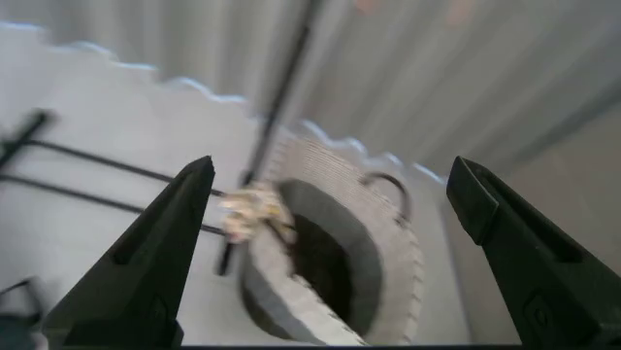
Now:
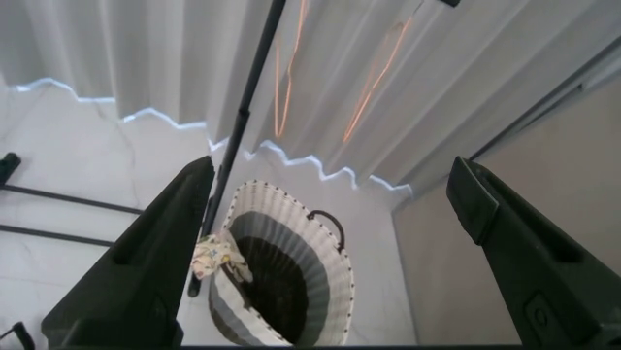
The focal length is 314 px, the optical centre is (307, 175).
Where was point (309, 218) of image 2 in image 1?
[364, 184]
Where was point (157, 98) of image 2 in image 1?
[196, 68]
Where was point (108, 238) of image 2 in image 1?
[137, 203]
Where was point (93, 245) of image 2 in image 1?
[121, 209]
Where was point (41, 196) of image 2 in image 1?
[71, 156]
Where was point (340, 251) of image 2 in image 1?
[399, 223]
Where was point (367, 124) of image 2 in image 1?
[420, 100]
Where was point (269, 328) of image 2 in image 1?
[319, 302]
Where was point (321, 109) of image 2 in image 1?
[371, 80]
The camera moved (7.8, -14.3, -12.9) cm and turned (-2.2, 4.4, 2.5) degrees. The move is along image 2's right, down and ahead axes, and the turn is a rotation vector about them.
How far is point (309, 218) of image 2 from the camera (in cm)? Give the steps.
Same point in image 1: (364, 184)
Lens distortion: small
With the camera's turn undone = (364, 184) rotated by (2.2, -4.4, -2.5) degrees = (339, 170)
Disparity in y = 170 - 218 = -48 px
Pixels from centre = 170 - 175 = -5 px
Depth = (focal length · move down - pixels from centre · move ahead) / disparity = (314 · (-14.3) - (-5) · (-12.9)) / (-48) = (-4490.2 - 64.5) / (-48) = -4554.7 / (-48) = 94.9 cm
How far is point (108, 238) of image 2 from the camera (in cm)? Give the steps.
Same point in image 1: (137, 203)
Lens distortion: small
With the camera's turn undone = (137, 203) rotated by (2.2, -4.4, -2.5) degrees = (106, 200)
Disparity in y = 200 - 238 = -38 px
Pixels from centre = 200 - 175 = 25 px
Depth = (focal length · move down - pixels from centre · move ahead) / disparity = (314 · (-14.3) - 25 · (-12.9)) / (-38) = (-4490.2 - (-322.5)) / (-38) = -4167.7 / (-38) = 109.7 cm
